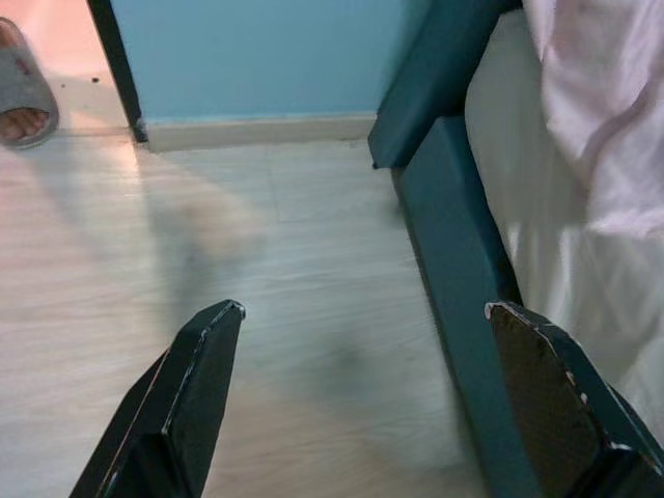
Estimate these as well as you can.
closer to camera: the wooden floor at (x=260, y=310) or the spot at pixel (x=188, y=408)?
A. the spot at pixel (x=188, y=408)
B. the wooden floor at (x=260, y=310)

A.

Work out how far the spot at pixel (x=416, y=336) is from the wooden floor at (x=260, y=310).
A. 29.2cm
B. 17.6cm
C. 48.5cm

A.

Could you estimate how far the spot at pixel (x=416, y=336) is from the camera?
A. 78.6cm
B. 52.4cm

A.

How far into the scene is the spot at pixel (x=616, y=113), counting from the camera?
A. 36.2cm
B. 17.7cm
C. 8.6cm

A.

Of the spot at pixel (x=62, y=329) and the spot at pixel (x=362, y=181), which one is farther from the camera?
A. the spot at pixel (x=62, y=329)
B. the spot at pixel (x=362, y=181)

B.

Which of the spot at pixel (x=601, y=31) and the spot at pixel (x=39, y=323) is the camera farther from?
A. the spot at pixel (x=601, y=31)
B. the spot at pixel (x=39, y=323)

B.

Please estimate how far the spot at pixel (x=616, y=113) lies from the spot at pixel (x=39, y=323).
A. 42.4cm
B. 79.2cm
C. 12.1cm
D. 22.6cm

B.

